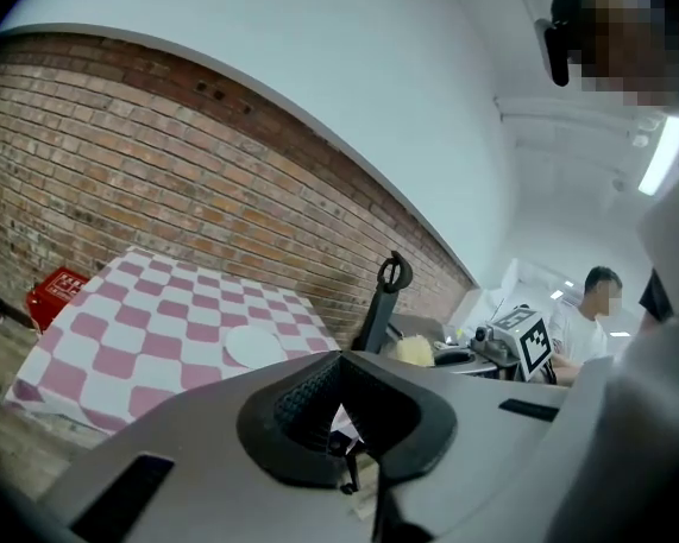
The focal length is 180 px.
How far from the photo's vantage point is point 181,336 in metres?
0.331

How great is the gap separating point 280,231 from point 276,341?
17.49 inches

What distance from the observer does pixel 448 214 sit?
1.043 m

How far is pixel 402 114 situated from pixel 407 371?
0.920 m

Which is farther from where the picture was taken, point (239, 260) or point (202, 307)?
point (239, 260)

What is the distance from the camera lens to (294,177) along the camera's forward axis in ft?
2.156

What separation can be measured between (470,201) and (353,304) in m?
1.164

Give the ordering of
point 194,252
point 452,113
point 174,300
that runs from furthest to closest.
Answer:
point 452,113 > point 194,252 > point 174,300

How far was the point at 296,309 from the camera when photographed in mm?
747

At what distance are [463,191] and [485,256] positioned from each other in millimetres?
1192

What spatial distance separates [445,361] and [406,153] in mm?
822

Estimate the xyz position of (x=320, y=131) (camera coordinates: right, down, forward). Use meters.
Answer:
(-0.069, -0.512, 0.550)

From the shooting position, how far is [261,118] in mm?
494

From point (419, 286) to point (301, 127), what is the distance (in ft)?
4.673

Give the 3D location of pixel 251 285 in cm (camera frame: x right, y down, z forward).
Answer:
(-37.4, 6.3, 72.3)

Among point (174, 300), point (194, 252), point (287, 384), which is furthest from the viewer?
point (194, 252)

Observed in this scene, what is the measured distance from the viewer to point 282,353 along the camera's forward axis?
18.74 inches

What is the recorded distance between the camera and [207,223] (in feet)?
1.879

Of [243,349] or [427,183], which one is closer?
[243,349]

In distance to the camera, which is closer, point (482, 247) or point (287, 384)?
point (287, 384)

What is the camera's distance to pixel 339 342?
4.151ft

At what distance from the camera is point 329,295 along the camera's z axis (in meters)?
1.019

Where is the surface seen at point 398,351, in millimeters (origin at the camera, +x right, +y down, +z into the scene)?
(74, 100, 211)
